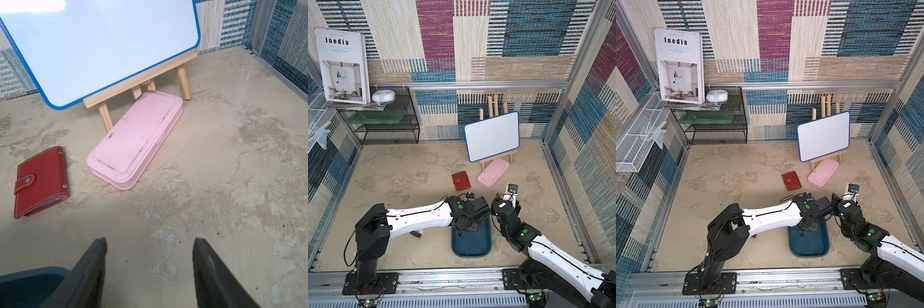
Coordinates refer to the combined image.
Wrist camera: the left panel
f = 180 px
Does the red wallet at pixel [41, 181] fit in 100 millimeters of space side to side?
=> Yes.
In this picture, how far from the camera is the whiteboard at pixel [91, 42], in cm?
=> 27.5
